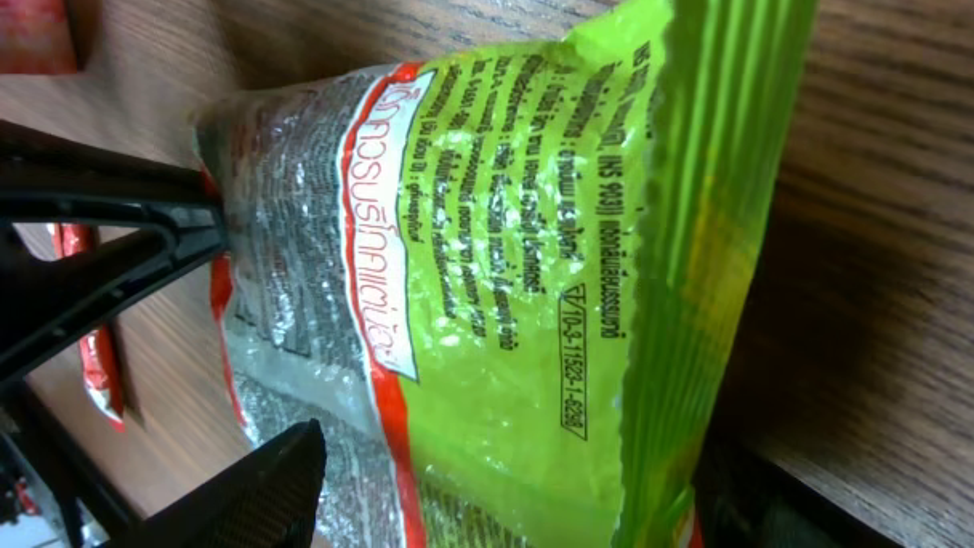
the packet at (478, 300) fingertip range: 3.9 cm
